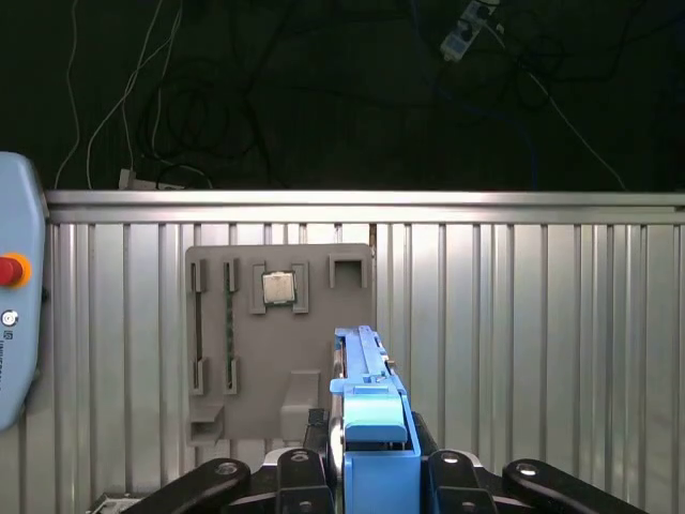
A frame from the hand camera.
<question>Which is more close to camera, the grey slotted tray near <241, 321> or the spot at pixel <399, 155>?</question>
<answer>The grey slotted tray near <241, 321></answer>
<question>For the spot at pixel <473, 230> and the spot at pixel <146, 139>, whose distance to the camera is larger?</question>
<answer>The spot at pixel <146, 139></answer>
<question>checking depth order, the spot at pixel <499, 127> or the spot at pixel <118, 392> nearer the camera?</question>
<answer>The spot at pixel <118, 392></answer>
